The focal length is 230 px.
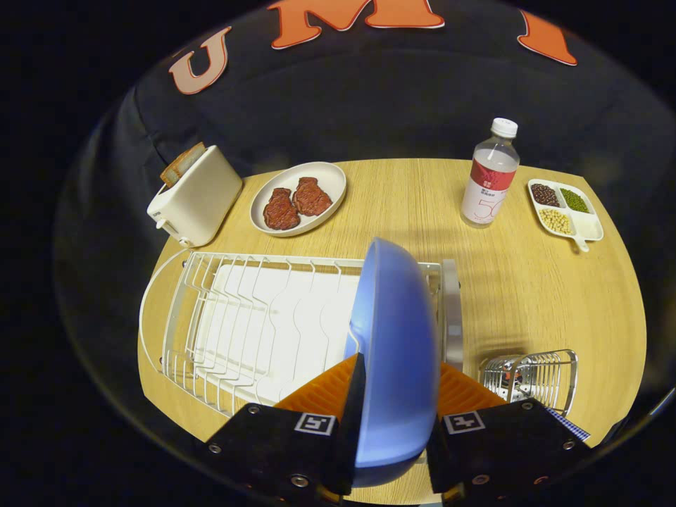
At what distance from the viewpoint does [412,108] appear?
1.224 feet

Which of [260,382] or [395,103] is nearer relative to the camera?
[260,382]

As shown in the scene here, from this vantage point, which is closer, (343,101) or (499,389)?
(499,389)

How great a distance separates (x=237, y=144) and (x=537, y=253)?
30.00 inches

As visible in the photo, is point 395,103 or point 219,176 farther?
point 219,176

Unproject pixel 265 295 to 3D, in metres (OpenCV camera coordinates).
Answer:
(-0.109, 0.068, 0.324)

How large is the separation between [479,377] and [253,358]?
0.965 ft

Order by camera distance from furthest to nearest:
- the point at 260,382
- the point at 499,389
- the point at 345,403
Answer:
the point at 260,382 > the point at 499,389 > the point at 345,403

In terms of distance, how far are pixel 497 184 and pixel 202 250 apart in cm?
55.1

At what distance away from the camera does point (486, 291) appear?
24.5 cm

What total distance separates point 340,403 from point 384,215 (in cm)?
31.8

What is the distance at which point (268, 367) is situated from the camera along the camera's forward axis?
265mm

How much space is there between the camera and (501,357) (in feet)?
0.577

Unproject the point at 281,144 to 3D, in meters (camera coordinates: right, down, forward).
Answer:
(-0.166, -0.328, 0.538)

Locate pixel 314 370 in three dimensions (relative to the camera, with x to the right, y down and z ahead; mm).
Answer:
(-36, 159, 247)

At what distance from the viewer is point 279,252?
376 millimetres

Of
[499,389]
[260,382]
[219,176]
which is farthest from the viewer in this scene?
[219,176]

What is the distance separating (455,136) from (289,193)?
1.253 feet

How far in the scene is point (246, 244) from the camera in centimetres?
41.2

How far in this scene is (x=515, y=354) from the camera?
0.189m

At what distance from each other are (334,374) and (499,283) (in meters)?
0.252

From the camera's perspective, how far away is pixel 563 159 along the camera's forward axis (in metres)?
0.311

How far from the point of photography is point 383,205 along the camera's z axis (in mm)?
365
